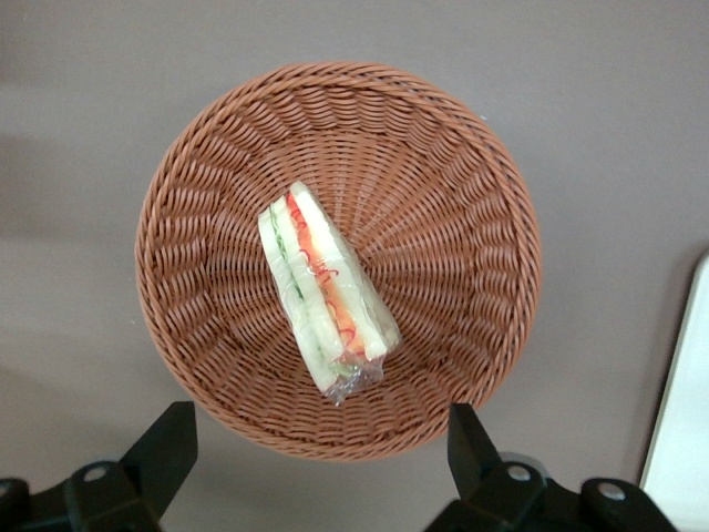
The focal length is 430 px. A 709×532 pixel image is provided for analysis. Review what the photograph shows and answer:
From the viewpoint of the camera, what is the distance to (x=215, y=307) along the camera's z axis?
0.362 meters

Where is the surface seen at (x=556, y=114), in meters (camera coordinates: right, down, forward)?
(0.156, -0.123, 0.335)

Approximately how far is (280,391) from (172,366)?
9.0 cm

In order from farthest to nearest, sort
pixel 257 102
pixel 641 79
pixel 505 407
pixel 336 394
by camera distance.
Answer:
pixel 505 407
pixel 641 79
pixel 257 102
pixel 336 394

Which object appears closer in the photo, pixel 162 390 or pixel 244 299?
pixel 244 299

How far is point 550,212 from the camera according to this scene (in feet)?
1.146

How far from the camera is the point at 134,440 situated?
1.311 feet

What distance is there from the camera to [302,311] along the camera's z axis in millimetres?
263

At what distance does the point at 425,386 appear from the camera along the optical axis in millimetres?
351

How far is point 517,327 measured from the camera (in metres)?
0.310

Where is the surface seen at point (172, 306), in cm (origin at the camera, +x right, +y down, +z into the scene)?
(-14.3, 2.7, 33.0)

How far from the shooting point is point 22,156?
35.3 centimetres

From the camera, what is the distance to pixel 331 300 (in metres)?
0.260

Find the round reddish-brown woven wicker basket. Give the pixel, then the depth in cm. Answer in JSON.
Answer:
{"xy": [465, 200], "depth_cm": 33.2}

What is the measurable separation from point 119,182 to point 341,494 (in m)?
0.342

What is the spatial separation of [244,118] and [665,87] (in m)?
0.320

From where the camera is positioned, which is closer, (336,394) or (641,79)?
(336,394)

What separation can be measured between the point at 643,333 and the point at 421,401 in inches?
7.94
